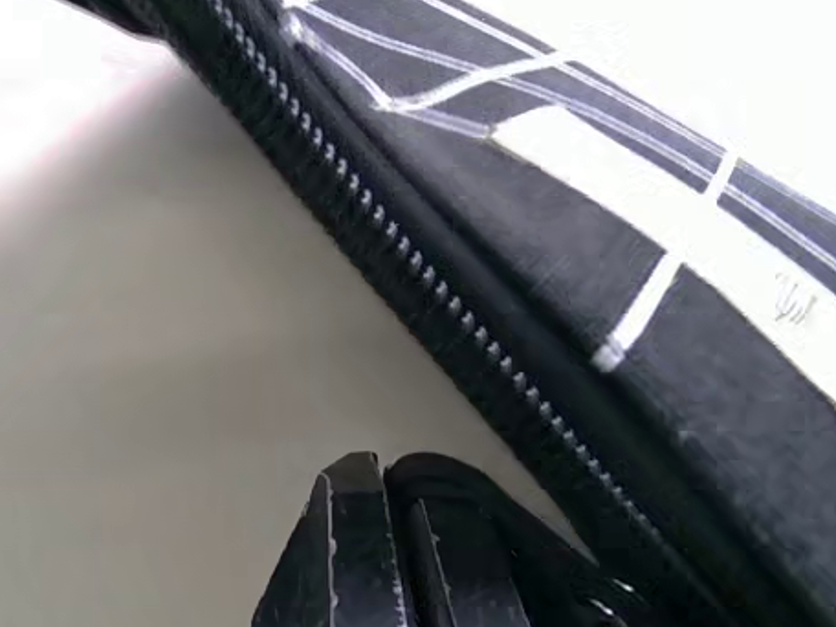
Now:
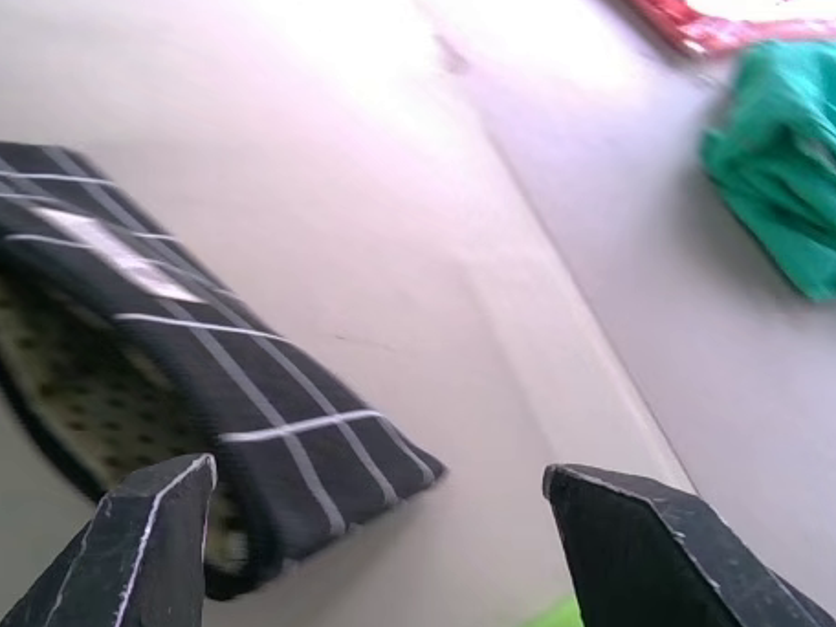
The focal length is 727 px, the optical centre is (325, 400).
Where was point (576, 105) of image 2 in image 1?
out of view
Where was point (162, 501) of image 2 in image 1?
on the gripper
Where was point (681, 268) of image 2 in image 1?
out of view
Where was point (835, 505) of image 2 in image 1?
out of view
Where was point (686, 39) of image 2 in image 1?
out of view
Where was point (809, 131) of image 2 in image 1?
out of view
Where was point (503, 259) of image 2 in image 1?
out of view
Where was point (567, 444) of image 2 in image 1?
out of view
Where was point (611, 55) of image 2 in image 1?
out of view
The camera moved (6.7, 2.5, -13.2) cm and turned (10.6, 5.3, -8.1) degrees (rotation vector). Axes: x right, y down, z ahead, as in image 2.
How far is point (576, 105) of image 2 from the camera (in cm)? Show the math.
In image 1: out of view, so can't triangulate
Depth ≈ 41.8 cm
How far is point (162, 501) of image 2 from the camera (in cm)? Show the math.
In image 1: it moves with the camera, so can't triangulate
Depth ≈ 7.8 cm
